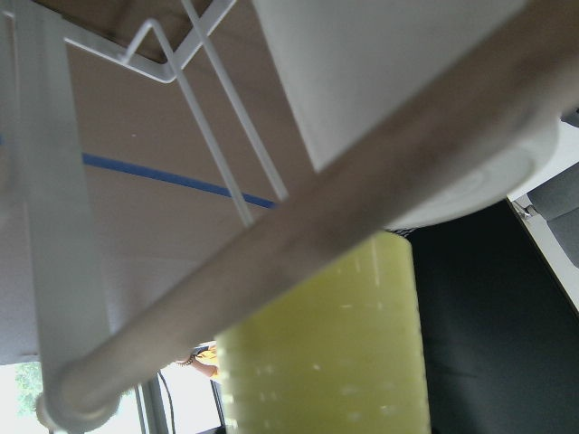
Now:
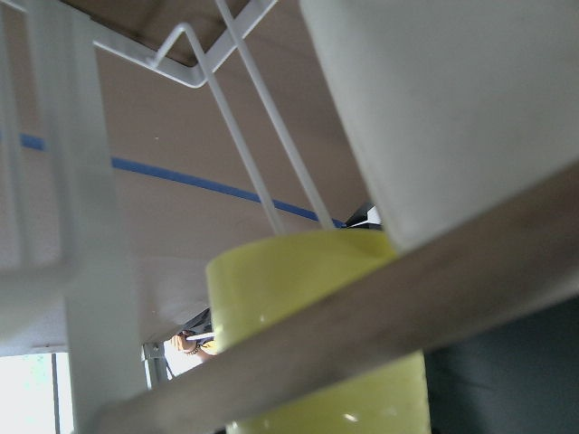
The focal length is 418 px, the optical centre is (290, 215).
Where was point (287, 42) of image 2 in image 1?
[253, 37]
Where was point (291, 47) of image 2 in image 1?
[258, 43]
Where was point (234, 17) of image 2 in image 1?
[200, 15]
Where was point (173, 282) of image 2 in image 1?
[160, 284]
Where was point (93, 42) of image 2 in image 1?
[64, 38]
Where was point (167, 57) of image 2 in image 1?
[138, 53]
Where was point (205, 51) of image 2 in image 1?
[174, 48]
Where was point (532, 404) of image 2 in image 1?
[515, 390]
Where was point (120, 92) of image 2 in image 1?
[95, 90]
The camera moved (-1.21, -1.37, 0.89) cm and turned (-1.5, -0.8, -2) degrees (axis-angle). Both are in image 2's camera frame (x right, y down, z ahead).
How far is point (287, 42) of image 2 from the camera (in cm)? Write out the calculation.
In image 1: (253, 37)
Lens distortion: small
Corrected for the turn = (253, 37) rotated by (1.5, 0.8, 2) degrees = (265, 23)
Parallax in x = 265 - 287 = -22 px
Pixels from centre = 265 - 290 = -25 px
Depth = (focal length × move right - pixels from centre × move ahead) / parallax = (418 × (-1.21) - (-25) × 0.89) / (-22) = (-505.78 - (-22.25)) / (-22) = -483.53 / (-22) = 22.0 cm
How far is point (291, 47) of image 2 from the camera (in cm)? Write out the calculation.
In image 1: (258, 43)
Lens distortion: small
Corrected for the turn = (258, 43) rotated by (1.5, 0.8, 2) degrees = (270, 29)
Parallax in x = 270 - 291 = -21 px
Pixels from centre = 270 - 290 = -20 px
Depth = (focal length × move right - pixels from centre × move ahead) / parallax = (418 × (-1.21) - (-20) × 0.89) / (-21) = (-505.78 - (-17.8)) / (-21) = -487.98 / (-21) = 23.2 cm
